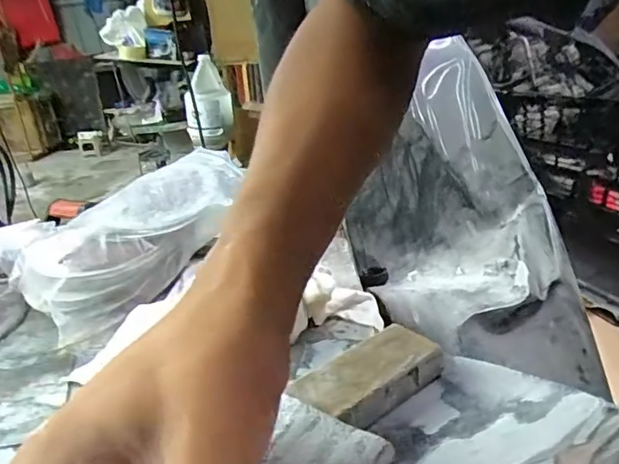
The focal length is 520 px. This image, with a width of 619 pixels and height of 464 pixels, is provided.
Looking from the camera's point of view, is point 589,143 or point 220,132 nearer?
point 220,132

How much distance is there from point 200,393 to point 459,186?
423mm

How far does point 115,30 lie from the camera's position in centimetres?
209.7

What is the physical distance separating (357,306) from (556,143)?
1787 mm

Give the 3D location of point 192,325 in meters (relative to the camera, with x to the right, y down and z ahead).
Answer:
(-0.044, 0.035, 0.196)

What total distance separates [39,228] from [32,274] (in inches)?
6.71

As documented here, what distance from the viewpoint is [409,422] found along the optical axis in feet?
0.973

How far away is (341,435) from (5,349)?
30.4 centimetres

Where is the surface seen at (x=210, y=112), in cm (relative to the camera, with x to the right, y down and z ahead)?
(-30.5, -36.6, 159.5)

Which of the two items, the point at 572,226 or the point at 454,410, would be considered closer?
the point at 454,410

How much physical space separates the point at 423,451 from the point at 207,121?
146.4 cm

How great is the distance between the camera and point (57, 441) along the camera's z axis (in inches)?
7.16

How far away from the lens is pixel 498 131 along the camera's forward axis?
0.555m

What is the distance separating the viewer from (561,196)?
6.212ft

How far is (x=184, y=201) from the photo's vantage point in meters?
0.469

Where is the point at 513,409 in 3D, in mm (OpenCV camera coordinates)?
(117, 101, 297)

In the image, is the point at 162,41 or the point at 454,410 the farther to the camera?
the point at 162,41

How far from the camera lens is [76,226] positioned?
0.464m

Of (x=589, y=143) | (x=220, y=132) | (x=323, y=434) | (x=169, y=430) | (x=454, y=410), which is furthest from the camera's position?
(x=589, y=143)

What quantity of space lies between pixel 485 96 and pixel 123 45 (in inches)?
73.21

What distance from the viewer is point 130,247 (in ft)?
1.434

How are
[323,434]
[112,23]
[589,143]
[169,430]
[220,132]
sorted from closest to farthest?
[169,430] < [323,434] < [220,132] < [589,143] < [112,23]

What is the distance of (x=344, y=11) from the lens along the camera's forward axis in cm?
29.7
